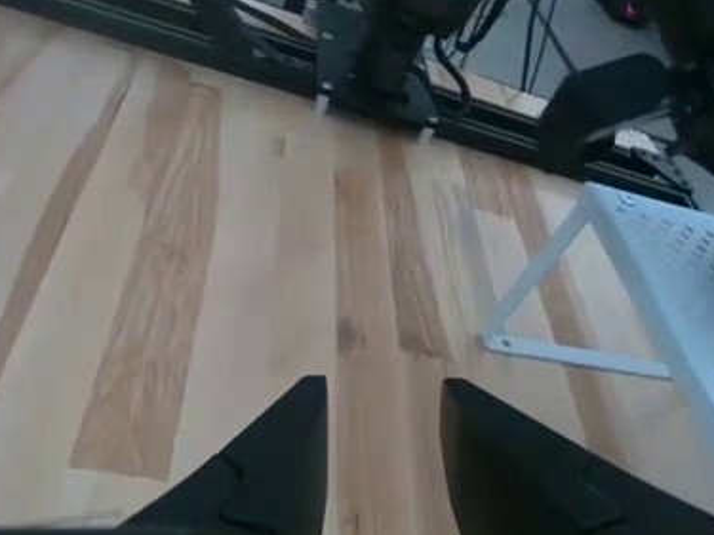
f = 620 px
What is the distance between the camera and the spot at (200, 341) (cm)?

Approx. 35 centimetres.

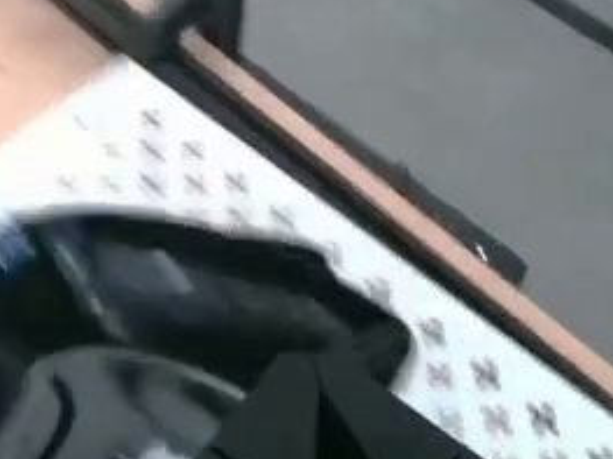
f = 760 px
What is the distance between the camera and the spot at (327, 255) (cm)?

Approx. 20 centimetres.

